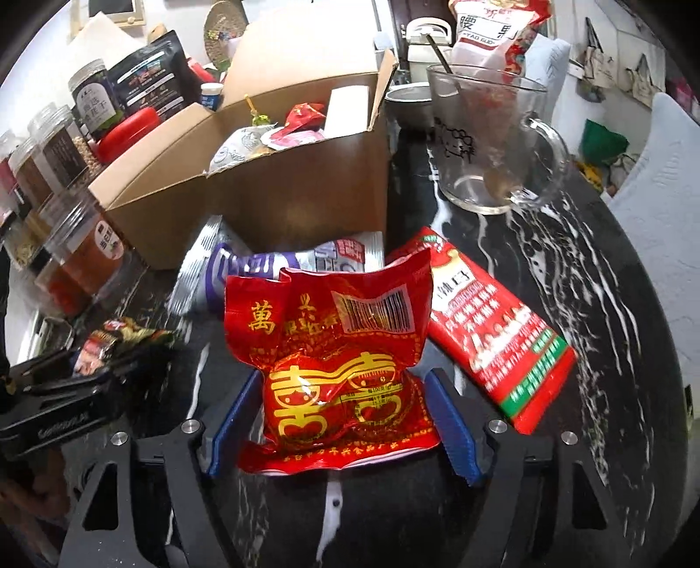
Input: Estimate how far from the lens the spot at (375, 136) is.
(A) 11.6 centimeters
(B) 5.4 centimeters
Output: (A)
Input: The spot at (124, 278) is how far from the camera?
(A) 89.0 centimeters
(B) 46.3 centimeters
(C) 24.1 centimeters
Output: (C)
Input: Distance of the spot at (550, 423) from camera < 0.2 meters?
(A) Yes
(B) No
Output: (A)
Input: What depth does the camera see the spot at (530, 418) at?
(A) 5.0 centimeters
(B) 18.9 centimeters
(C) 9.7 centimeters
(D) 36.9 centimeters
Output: (C)
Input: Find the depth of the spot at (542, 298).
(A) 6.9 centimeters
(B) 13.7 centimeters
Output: (B)
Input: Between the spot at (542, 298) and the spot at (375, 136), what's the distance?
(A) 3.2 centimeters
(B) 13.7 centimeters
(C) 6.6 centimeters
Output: (B)
